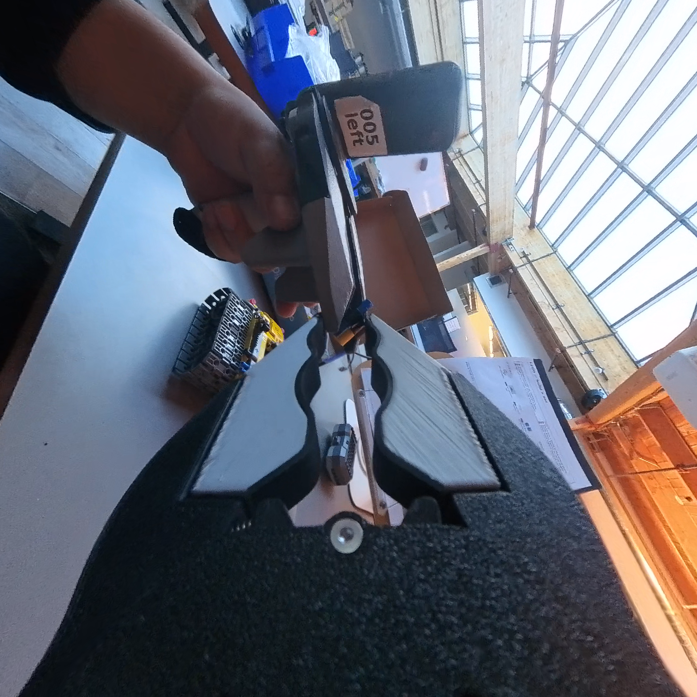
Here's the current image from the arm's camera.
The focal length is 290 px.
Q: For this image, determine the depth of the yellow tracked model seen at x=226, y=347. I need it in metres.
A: 0.293 metres.
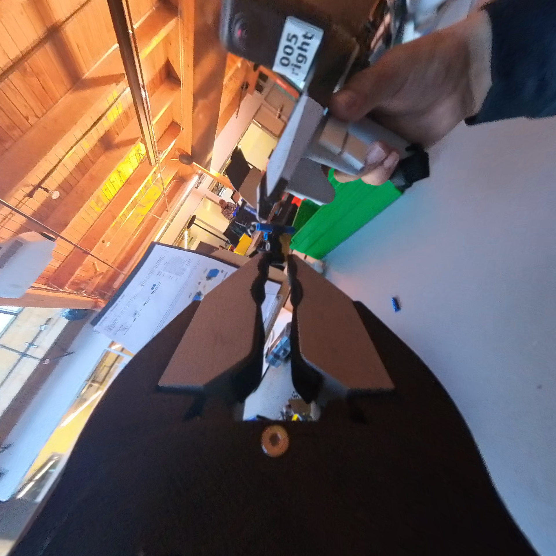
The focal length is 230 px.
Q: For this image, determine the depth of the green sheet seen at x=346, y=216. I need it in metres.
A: 0.505 metres.
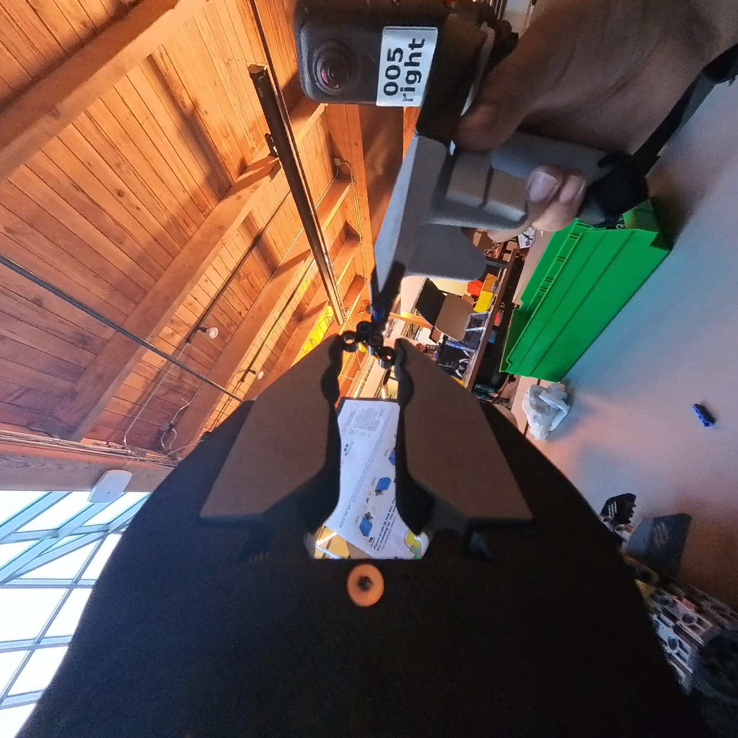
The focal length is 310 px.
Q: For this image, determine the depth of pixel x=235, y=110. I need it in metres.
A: 2.884 metres.
